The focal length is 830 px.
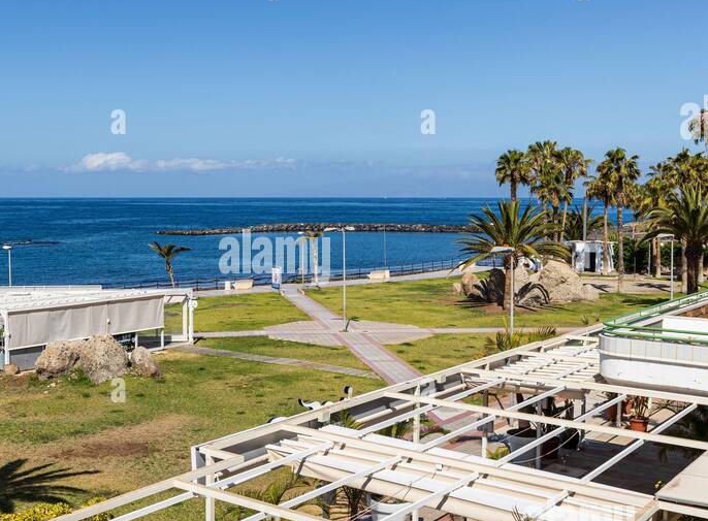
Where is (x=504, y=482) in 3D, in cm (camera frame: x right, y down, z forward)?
(259, 387, 1462)

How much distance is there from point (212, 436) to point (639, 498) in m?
16.3

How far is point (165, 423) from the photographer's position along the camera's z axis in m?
28.4

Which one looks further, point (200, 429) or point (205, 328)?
point (205, 328)

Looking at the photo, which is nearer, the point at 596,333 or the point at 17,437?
the point at 17,437

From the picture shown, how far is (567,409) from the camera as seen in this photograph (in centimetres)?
2683

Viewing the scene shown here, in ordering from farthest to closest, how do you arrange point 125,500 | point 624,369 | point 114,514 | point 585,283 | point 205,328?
1. point 585,283
2. point 205,328
3. point 624,369
4. point 114,514
5. point 125,500

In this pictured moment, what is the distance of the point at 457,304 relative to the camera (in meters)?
61.9

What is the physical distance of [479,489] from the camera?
46.8 feet

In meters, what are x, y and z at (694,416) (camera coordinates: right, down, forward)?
(9.12, 4.24, 23.32)

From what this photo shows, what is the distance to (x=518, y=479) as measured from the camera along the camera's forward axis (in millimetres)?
14631

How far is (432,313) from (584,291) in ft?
38.4

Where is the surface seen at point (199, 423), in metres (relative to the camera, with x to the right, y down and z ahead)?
(-5.37, 5.68, 28.41)

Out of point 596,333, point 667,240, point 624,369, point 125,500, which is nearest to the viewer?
point 125,500

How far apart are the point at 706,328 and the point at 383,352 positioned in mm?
23029

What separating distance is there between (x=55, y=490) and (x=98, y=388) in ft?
41.8

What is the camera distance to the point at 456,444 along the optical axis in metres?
24.5

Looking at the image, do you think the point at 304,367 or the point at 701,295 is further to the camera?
the point at 304,367

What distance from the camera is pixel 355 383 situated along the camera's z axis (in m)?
35.7

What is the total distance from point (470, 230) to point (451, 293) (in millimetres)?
20862

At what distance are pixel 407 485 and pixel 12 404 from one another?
21.2 m

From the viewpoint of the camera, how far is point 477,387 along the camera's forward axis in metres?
21.3

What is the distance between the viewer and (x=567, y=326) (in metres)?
50.8
